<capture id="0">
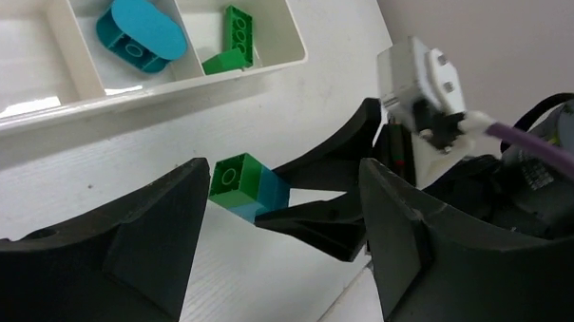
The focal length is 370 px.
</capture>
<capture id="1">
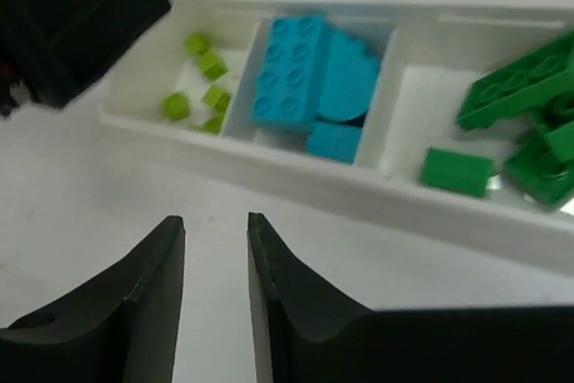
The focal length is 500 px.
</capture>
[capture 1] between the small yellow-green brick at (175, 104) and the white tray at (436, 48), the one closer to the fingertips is the white tray.
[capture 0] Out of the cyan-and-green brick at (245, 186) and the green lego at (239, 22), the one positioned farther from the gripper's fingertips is the green lego.
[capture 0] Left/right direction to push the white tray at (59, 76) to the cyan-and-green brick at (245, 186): right.
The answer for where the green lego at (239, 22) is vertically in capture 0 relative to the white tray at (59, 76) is up.
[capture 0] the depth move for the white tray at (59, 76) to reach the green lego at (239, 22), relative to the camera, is farther
